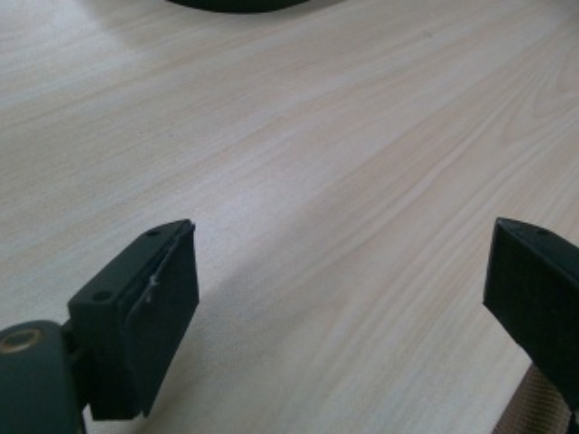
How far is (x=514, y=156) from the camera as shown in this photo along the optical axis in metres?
0.209

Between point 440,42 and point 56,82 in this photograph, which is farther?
point 440,42

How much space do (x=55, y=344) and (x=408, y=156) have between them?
0.164 m

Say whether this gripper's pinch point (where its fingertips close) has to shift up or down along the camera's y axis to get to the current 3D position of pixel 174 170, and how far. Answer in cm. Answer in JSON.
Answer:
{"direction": "up", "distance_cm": 2.5}

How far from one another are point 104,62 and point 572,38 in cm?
32.9

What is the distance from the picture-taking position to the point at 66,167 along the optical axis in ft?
0.457

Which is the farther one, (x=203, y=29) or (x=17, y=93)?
(x=203, y=29)

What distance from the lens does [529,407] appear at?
19.0 centimetres

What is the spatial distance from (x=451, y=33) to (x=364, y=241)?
0.170 m

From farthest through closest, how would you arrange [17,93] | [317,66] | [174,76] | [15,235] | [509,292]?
1. [317,66]
2. [174,76]
3. [17,93]
4. [15,235]
5. [509,292]

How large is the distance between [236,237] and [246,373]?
4.7 centimetres

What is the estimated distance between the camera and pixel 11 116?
0.142m

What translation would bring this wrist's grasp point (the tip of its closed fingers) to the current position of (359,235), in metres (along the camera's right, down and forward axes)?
(0.015, 0.000, 0.046)

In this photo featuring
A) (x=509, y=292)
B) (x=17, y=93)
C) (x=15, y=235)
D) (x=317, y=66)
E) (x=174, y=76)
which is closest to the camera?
(x=509, y=292)

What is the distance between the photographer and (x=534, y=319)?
0.257 feet

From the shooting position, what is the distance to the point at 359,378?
0.134 meters

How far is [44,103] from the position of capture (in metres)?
0.148

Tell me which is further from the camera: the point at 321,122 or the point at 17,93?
the point at 321,122

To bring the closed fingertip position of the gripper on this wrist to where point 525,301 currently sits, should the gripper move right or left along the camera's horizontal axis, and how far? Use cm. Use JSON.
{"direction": "right", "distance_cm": 3.6}

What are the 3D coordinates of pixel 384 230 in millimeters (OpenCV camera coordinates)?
(40, 6, 164)

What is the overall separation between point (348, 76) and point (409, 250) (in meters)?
0.096

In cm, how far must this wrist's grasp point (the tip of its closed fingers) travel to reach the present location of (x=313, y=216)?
4.6

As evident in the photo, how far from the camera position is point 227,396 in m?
0.121

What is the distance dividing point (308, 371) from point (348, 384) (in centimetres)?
1.5

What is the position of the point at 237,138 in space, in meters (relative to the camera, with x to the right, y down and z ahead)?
(-0.021, -0.033, 0.165)

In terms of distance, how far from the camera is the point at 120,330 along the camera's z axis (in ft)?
0.212

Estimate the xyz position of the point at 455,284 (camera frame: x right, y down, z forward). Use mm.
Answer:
(69, 28, 161)
